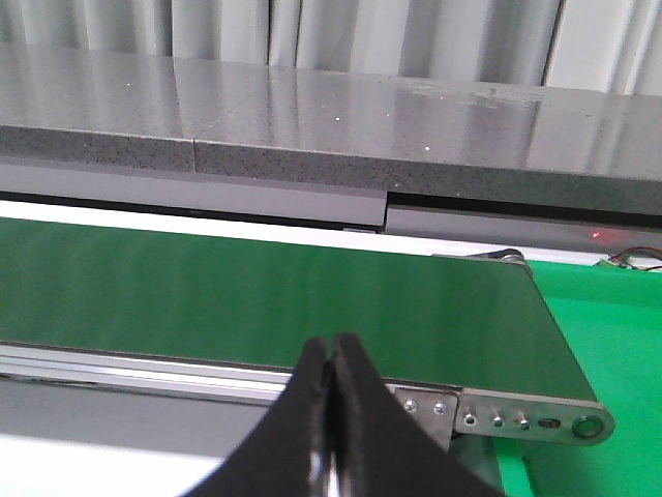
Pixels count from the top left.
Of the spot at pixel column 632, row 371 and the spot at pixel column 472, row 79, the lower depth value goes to the spot at pixel column 632, row 371.
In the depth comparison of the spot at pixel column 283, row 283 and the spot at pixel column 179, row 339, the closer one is the spot at pixel column 179, row 339.
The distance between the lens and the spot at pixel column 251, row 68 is one thousand twenty-six millimetres.
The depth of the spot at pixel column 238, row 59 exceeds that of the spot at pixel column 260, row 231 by five hundred ten millimetres.
